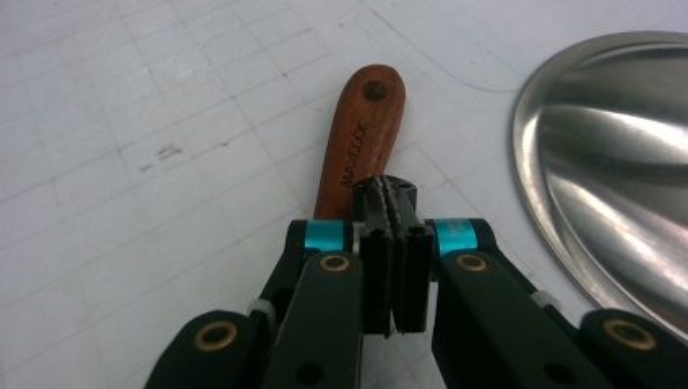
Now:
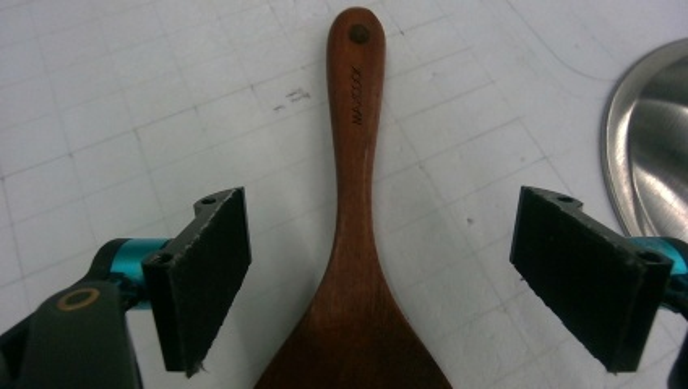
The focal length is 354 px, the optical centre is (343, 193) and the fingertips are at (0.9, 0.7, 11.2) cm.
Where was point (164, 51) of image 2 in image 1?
[29, 125]
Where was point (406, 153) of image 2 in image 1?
[286, 197]
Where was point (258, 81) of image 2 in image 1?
[127, 143]
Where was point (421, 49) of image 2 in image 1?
[304, 88]
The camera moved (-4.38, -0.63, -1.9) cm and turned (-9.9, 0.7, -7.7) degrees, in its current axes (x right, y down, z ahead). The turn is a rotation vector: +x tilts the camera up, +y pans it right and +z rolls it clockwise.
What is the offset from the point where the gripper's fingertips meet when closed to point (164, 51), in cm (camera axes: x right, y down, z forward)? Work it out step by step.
Same point in image 1: (29, 125)
Lens distortion: small
Without the rotation = (29, 125) rotated by (9.9, -0.7, 7.7) degrees = (18, 12)
Shift in x = 18 − 164 = -146 px
Pixels from centre = 18 − 343 = -325 px
Depth = (focal length × move right − pixels from centre × move ahead) / shift = (354 × (-4.38) − (-325) × (-1.9)) / (-146) = (-1550.52 − 617.5) / (-146) = -2168.02 / (-146) = 14.8 cm
Right of the camera = (x − centre x) × depth / focal length = (164 − 343) × 14.8 / 354 = -7.5 cm
Down from the camera = (y − centre y) × depth / focal length = (51 − 193) × 14.8 / 354 = -5.9 cm
Offset = (right, down, depth) − fingertips = (-7.5, -5.9, 14.8) − (0.9, 0.7, 11.2) = (-8.4, -6.6, 3.6) cm
Between the fingers? no
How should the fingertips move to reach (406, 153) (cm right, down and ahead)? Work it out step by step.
Same point in image 1: (286, 197)
Lens distortion: small
Without the rotation = (286, 197) rotated by (9.9, -0.7, 7.7) degrees = (285, 127)
Shift in x = 285 − 406 = -121 px
Pixels from centre = 285 − 343 = -58 px
Depth = (focal length × move right − pixels from centre × move ahead) / shift = (354 × (-4.38) − (-58) × (-1.9)) / (-121) = (-1550.52 − 110.2) / (-121) = -1660.72 / (-121) = 13.7 cm
Right of the camera = (x − centre x) × depth / focal length = (406 − 343) × 13.7 / 354 = 2.4 cm
Down from the camera = (y − centre y) × depth / focal length = (153 − 193) × 13.7 / 354 = -1.5 cm
Offset = (right, down, depth) − fingertips = (2.4, -1.5, 13.7) − (0.9, 0.7, 11.2) = (1.5, -2.2, 2.5) cm
Between the fingers? no
